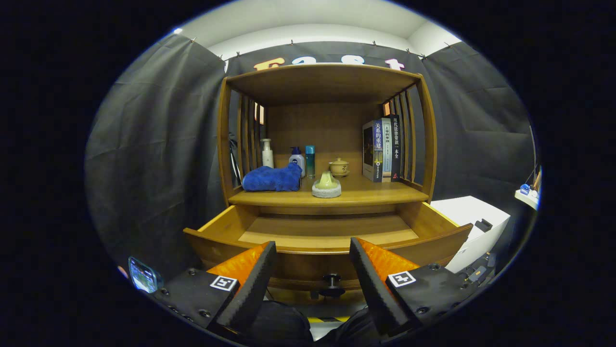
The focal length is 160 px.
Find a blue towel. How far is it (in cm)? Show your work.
Position in the image: (266, 179)
Edges: (244, 176), (300, 176)
Apparent size = 300 - 244 = 56 px
Actual size: about 16.3 cm
Distance from the camera = focal length * actual size / apparent size = 160 * 16.3 / 56 = 46.6 cm
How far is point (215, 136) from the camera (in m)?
0.997
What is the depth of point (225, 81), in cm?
30.9
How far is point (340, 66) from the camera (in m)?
0.295
